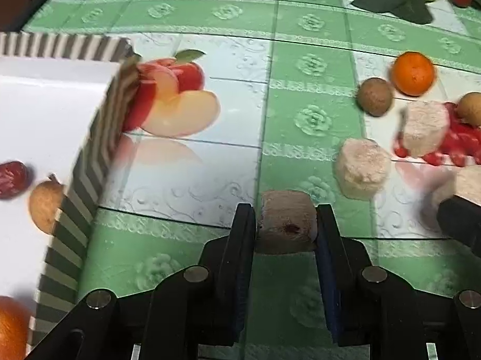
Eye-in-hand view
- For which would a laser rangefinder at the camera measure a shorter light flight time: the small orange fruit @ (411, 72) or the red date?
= the red date
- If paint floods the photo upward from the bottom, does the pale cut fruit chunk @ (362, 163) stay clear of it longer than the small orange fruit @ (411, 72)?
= no
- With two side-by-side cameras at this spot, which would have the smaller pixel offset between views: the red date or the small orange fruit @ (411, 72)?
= the small orange fruit
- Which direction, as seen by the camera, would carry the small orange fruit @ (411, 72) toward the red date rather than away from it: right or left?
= left
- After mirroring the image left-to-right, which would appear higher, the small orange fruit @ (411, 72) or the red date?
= the small orange fruit
